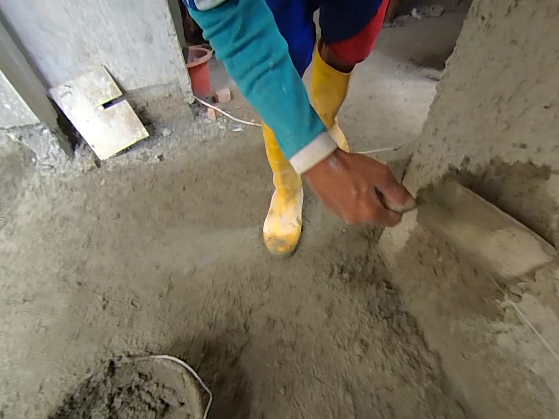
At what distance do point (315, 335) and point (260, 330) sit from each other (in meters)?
0.126

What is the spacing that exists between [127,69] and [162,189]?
0.520 m

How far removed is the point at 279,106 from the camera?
0.317 meters

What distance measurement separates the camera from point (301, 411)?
52.8 cm

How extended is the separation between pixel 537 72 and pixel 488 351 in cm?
40.1

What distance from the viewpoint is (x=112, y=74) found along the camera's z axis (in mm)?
1060

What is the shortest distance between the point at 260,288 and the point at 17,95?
1032 mm

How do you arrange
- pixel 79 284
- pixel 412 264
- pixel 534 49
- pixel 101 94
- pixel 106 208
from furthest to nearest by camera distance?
pixel 101 94
pixel 106 208
pixel 79 284
pixel 412 264
pixel 534 49

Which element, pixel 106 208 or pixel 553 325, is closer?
pixel 553 325

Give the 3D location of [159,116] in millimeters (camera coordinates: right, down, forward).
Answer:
(-549, -425, 1254)

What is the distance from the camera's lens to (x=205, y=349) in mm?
604

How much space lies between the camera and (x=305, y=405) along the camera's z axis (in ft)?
1.754

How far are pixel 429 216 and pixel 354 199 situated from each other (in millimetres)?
142

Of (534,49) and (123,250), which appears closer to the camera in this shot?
(534,49)

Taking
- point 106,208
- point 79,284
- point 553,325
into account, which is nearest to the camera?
point 553,325

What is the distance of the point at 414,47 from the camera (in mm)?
1925

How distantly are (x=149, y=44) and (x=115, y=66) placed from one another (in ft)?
0.534

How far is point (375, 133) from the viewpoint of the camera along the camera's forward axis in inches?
45.39

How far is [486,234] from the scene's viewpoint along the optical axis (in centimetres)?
34.2

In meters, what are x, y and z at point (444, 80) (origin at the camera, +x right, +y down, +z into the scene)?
(0.233, -0.183, 0.386)

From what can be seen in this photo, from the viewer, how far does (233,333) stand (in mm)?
626

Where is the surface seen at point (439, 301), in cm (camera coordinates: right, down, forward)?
(30.8, 17.7, 52.7)

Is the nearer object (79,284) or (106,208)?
(79,284)
